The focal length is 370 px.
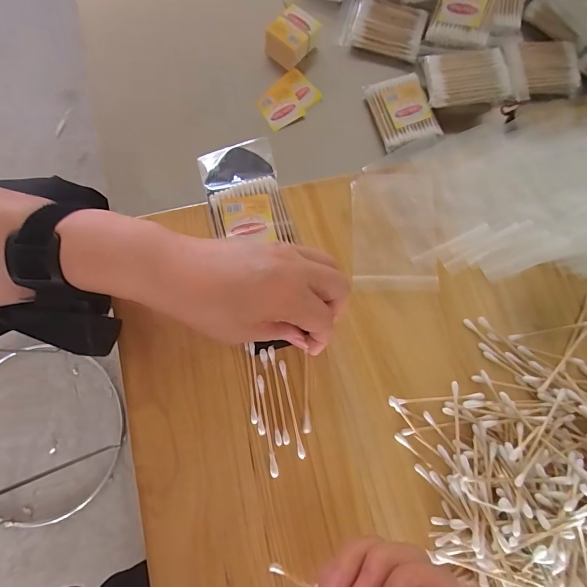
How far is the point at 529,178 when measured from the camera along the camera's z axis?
0.313 meters

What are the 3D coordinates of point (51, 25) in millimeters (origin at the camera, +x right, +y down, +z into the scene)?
(-785, -868, 1205)

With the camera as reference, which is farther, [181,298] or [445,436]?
[445,436]

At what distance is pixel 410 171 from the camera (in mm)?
323

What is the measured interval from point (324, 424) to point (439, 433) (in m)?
0.086

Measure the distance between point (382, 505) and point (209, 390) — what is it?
15.1 cm

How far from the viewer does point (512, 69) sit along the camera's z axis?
378mm

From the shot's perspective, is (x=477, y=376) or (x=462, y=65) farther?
(x=462, y=65)

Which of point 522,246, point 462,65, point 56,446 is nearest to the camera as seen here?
point 522,246

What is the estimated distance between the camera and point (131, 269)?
0.226 m

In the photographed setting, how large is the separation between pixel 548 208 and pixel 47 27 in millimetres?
1595

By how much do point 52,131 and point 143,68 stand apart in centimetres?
75.3

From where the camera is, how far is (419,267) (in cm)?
30.4

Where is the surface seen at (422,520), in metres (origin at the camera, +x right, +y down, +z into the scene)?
(0.089, 0.158, 0.259)

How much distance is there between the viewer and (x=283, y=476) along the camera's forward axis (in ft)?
0.894

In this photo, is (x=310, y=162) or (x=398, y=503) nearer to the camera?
(x=398, y=503)

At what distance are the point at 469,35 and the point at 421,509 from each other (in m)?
0.434

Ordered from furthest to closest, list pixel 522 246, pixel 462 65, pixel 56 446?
pixel 56 446 → pixel 462 65 → pixel 522 246

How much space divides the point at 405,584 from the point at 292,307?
0.159 metres

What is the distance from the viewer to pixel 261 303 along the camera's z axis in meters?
0.231

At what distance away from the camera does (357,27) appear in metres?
0.397

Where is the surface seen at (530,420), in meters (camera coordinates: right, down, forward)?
(0.170, 0.091, 0.266)

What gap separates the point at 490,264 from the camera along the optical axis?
0.985ft
